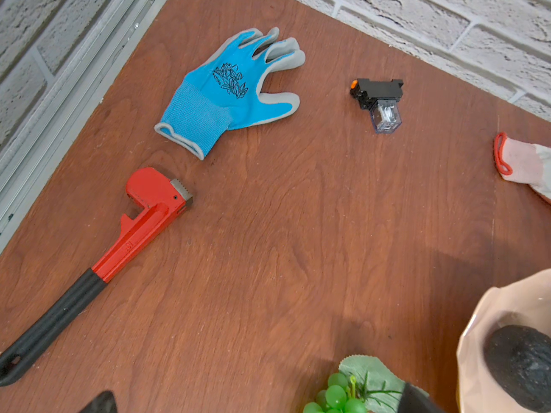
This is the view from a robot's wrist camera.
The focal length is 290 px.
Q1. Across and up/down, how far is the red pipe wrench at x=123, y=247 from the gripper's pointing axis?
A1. Left: 0.134 m, then down: 0.048 m.

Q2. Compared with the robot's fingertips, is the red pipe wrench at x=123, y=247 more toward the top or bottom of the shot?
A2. Top.

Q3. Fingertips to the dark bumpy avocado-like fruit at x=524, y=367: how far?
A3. ~0.315 m.

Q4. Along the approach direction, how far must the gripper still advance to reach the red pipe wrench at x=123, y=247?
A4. ~0.182 m.

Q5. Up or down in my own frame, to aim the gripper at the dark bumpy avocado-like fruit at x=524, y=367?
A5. Down.

